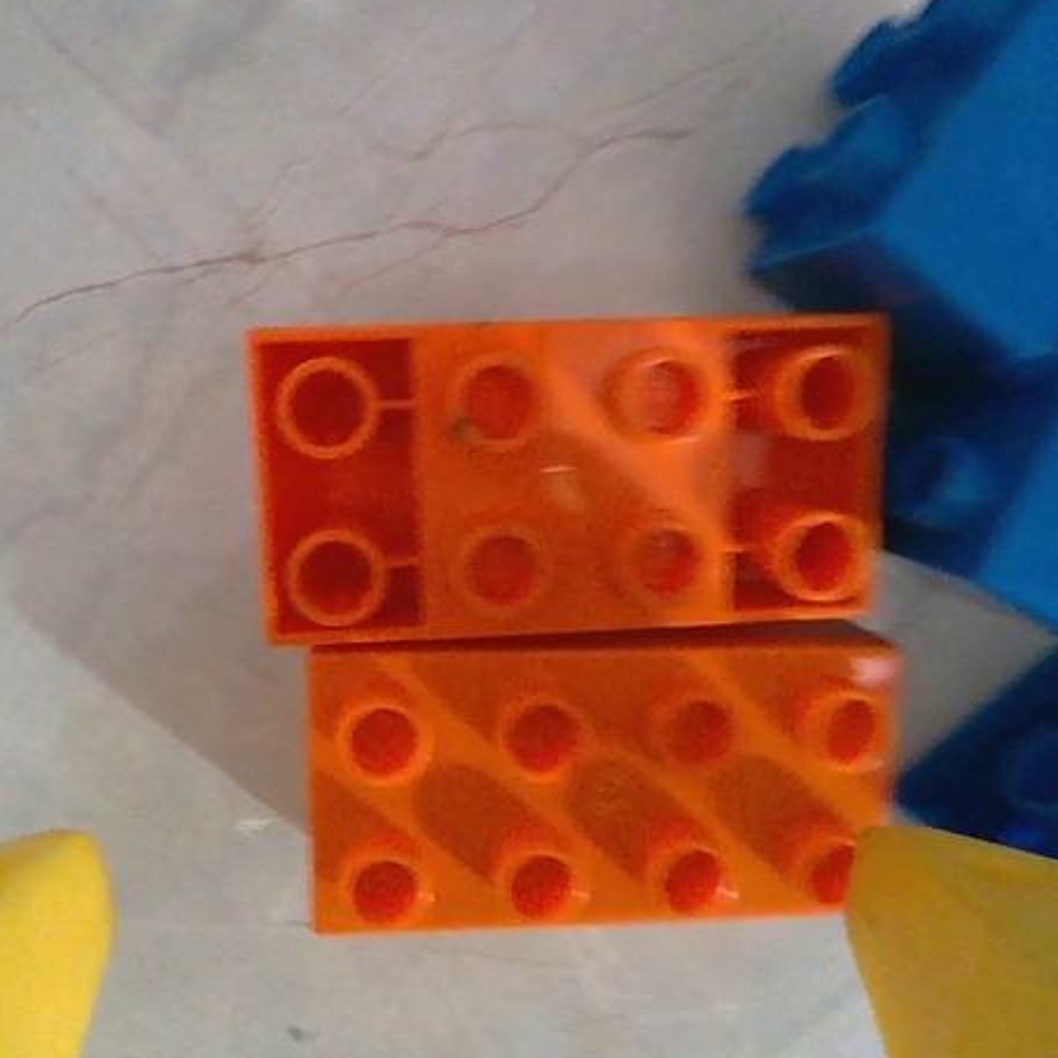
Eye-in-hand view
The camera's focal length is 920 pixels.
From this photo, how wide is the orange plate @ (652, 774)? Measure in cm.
3.1 cm
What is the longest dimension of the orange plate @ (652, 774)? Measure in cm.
6.0 cm
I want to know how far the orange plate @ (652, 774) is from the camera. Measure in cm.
9.4 cm
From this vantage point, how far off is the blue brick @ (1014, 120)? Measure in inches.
3.1 in
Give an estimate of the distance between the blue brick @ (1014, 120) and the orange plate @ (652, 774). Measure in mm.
68 mm
